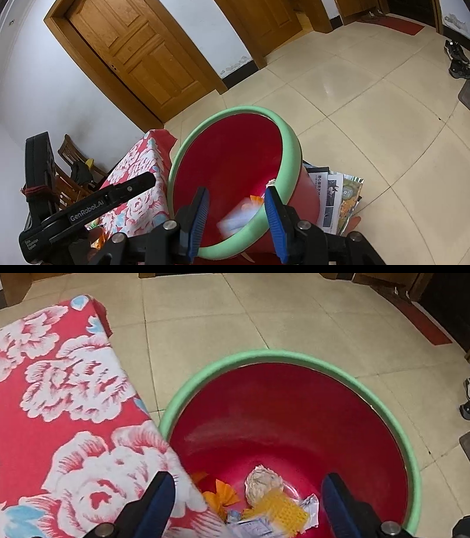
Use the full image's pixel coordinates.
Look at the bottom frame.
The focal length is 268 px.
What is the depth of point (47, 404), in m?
0.171
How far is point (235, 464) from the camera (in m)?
0.428
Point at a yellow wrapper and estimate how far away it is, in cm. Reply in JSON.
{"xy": [283, 508], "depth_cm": 38.1}
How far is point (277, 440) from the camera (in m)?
0.398
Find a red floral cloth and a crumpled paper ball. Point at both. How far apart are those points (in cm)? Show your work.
Red floral cloth: at (37, 423), depth ≈ 15.8 cm
Crumpled paper ball: at (262, 483), depth ≈ 41.8 cm
Difference in the image plane ≈ 21.5 cm
Depth difference = 41.8 - 15.8 = 26.0 cm
Straight-line distance = √(difference in the image plane² + depth difference²) = √(21.5² + 26.0²) = 33.7 cm
